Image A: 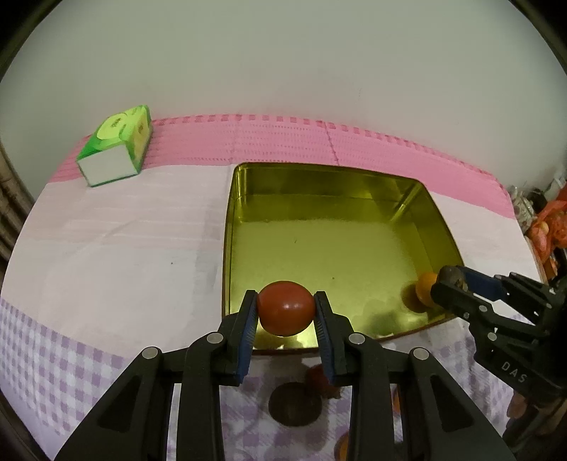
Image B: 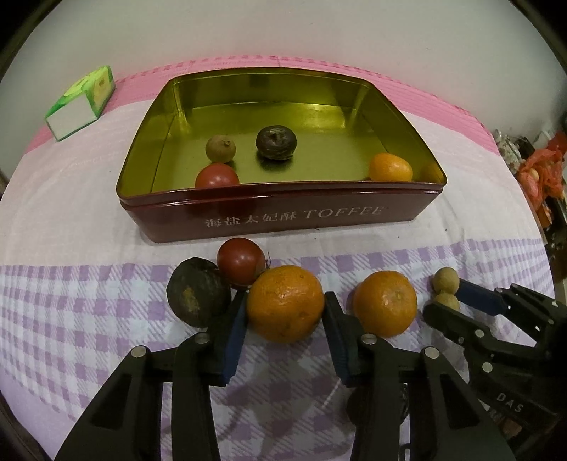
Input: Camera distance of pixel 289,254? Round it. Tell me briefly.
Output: Close to 15cm.
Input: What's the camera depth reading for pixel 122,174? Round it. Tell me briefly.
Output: I'd say 10cm.
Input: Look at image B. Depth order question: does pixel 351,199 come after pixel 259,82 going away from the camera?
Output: No
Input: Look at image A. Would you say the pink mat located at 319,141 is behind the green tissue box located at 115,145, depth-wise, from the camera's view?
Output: Yes
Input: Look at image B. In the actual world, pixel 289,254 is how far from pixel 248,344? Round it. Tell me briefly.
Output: Roughly 6cm.
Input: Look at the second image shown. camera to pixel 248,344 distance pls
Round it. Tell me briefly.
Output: 12cm from the camera.
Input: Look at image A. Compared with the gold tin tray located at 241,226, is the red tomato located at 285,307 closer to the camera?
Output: Yes
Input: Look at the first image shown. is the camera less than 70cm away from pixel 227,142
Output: Yes
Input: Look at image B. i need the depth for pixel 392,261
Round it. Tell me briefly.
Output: The camera is 15cm from pixel 392,261.
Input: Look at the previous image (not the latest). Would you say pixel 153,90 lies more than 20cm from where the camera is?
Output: Yes
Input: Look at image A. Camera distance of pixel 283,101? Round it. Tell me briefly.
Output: Estimated at 34cm.
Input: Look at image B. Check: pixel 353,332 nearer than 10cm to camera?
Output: Yes
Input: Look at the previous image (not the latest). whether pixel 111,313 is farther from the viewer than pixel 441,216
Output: No
